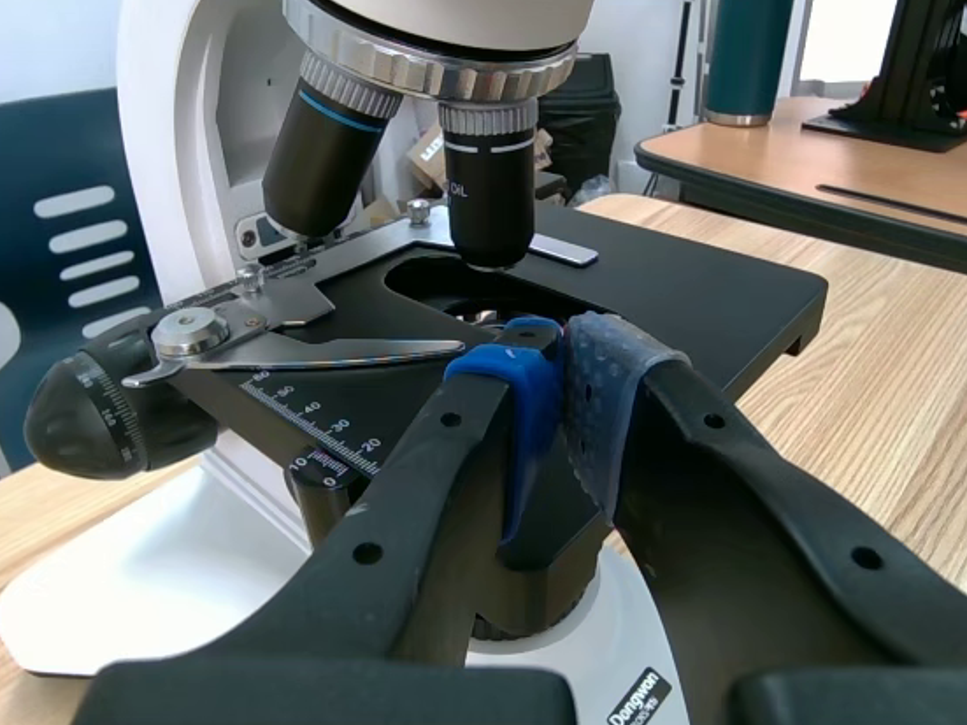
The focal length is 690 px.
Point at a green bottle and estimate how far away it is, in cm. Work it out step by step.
Location: (752, 0)
Opposite edges: (716, 16), (789, 28)
Size in the image = sqrt((789 - 716)**2 + (28 - 16)**2) = 74 px
Actual size ~ 9.9 cm
Depth = focal length * actual size / size in the image = 690 * 9.9 / 74 = 92.3 cm
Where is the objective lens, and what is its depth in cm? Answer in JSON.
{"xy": [492, 186], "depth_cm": 16.1}
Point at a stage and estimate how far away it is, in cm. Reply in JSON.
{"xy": [674, 283], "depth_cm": 19.3}
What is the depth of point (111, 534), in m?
0.28
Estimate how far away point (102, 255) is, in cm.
110.5
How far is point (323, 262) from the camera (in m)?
0.21
